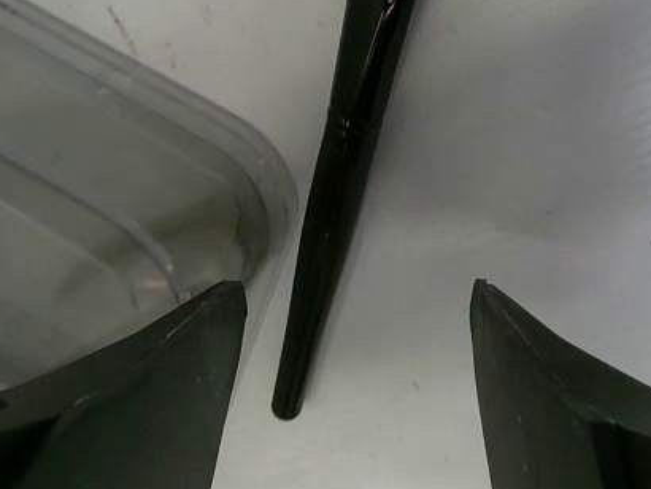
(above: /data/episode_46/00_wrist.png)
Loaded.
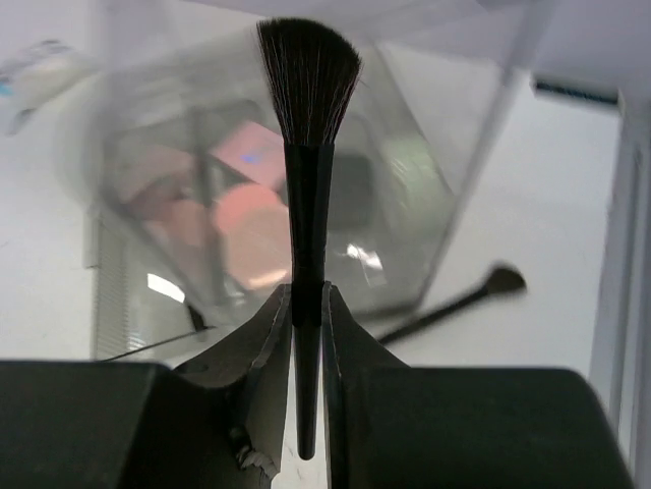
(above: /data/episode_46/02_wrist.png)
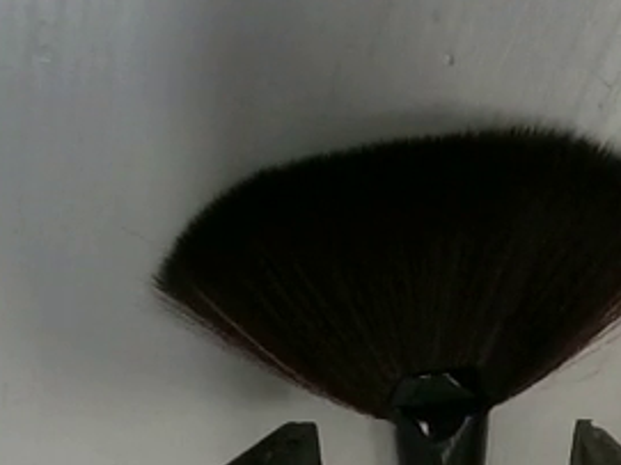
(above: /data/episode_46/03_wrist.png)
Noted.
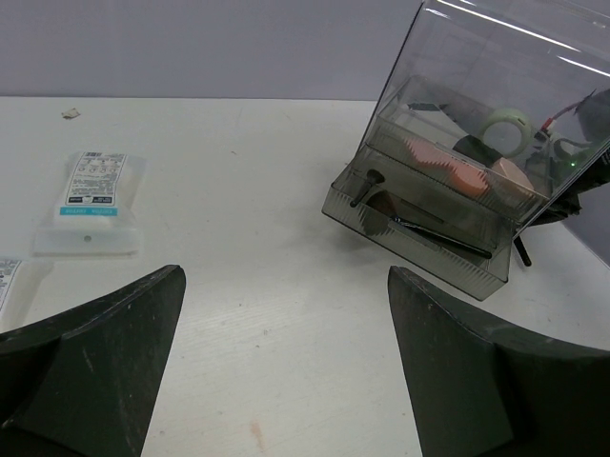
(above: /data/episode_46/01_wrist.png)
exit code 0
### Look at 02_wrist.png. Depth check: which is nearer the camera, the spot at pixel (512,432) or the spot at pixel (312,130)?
That would be the spot at pixel (512,432).

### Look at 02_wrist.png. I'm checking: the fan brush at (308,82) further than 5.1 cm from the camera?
Yes

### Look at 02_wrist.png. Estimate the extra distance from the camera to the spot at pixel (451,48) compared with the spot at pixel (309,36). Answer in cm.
The spot at pixel (451,48) sits 46.0 cm further back.

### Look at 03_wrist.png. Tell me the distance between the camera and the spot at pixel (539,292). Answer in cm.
The camera is 13.8 cm from the spot at pixel (539,292).

